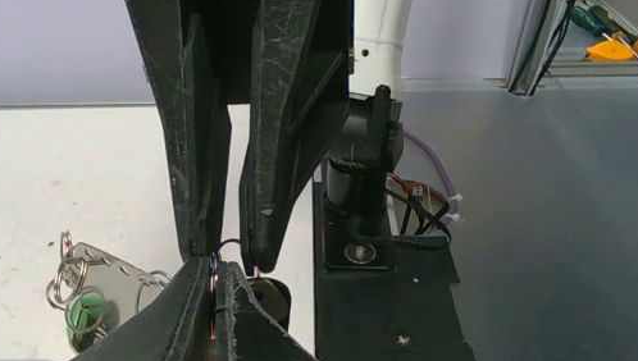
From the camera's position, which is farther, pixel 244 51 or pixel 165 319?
pixel 244 51

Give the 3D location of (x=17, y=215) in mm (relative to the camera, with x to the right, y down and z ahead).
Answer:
(-356, 41, 608)

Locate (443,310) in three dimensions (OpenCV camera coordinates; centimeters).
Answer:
(11.2, 11.9, 52.2)

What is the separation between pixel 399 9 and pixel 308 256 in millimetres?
251

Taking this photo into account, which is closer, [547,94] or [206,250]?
[206,250]

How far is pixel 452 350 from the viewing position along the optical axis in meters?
0.488

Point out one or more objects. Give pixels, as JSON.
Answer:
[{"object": "green-tagged key", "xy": [87, 314]}]

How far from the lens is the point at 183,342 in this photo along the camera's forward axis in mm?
86

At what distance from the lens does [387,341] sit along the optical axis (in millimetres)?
492

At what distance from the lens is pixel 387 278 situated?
551 mm

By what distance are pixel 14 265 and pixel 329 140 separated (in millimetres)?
490

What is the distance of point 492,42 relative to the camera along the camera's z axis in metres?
0.843

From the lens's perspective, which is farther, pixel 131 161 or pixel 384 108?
pixel 131 161

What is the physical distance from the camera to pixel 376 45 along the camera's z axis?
0.514 metres

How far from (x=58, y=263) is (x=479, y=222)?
1.488ft

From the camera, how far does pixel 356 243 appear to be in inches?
22.82

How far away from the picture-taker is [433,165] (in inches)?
27.78

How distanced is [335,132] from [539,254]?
45.5 centimetres
